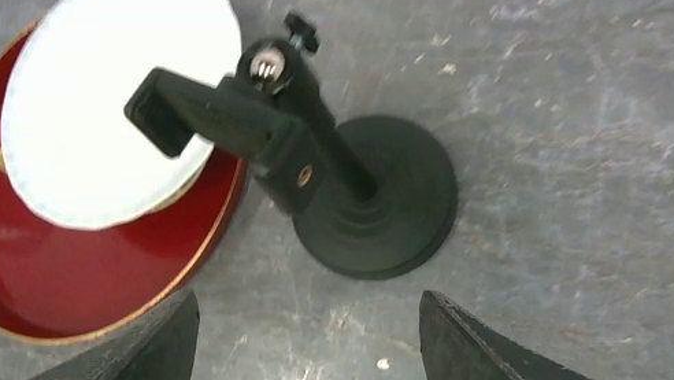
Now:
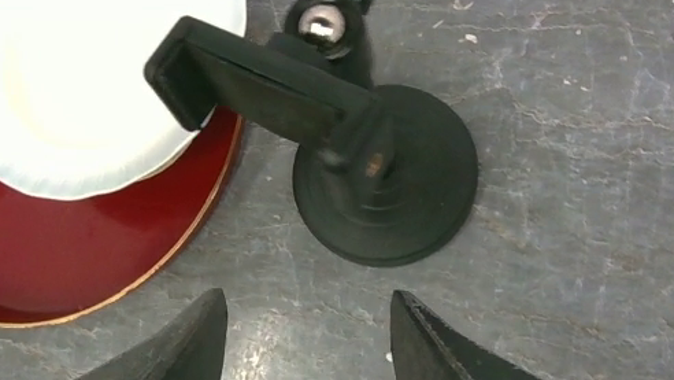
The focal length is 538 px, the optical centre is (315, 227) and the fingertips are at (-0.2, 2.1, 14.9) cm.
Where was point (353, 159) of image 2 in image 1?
[280, 169]
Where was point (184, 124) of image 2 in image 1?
[164, 152]
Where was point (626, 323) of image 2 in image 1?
[602, 325]
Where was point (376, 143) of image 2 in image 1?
[301, 155]
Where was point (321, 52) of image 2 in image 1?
[266, 87]
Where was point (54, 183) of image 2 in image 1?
[82, 215]
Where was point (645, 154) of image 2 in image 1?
[615, 165]
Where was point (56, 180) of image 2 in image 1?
[84, 212]
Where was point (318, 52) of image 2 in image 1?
[263, 88]
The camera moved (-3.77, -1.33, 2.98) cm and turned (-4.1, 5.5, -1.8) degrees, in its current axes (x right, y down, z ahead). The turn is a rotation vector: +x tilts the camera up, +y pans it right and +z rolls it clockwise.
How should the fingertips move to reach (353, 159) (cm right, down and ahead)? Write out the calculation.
Same point in image 1: (280, 169)
Lens distortion: small
With the camera's turn undone = (280, 169) rotated by (4.1, -5.5, 1.8) degrees = (229, 127)
Shift in x = 229 − 353 = -124 px
Pixels from centre = 229 − 315 = -86 px
Depth = (focal length × move right − pixels from centre × move ahead) / shift = (538 × (-3.77) − (-86) × 2.98) / (-124) = (-2028.26 − (-256.28)) / (-124) = -1771.98 / (-124) = 14.3 cm
Right of the camera = (x − centre x) × depth / focal length = (353 − 315) × 14.3 / 538 = 1.0 cm
Down from the camera = (y − centre y) × depth / focal length = (159 − 227) × 14.3 / 538 = -1.8 cm
Offset = (right, down, depth) − fingertips = (1.0, -1.8, 14.3) − (-0.2, 2.1, 14.9) = (1.2, -3.9, -0.6) cm
Is that point where the fingertips would close? no
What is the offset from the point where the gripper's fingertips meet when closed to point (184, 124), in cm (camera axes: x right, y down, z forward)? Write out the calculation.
Same point in image 1: (164, 152)
Lens distortion: small
With the camera's turn undone = (164, 152) rotated by (4.1, -5.5, 1.8) degrees = (107, 103)
Shift in x = 107 − 184 = -77 px
Pixels from centre = 107 − 315 = -208 px
Depth = (focal length × move right − pixels from centre × move ahead) / shift = (538 × (-3.77) − (-208) × 2.98) / (-77) = (-2028.26 − (-619.84)) / (-77) = -1408.42 / (-77) = 18.3 cm
Right of the camera = (x − centre x) × depth / focal length = (184 − 315) × 18.3 / 538 = -4.5 cm
Down from the camera = (y − centre y) × depth / focal length = (124 − 227) × 18.3 / 538 = -3.5 cm
Offset = (right, down, depth) − fingertips = (-4.5, -3.5, 18.3) − (-0.2, 2.1, 14.9) = (-4.3, -5.6, 3.4) cm
Is that point where the fingertips would close? no
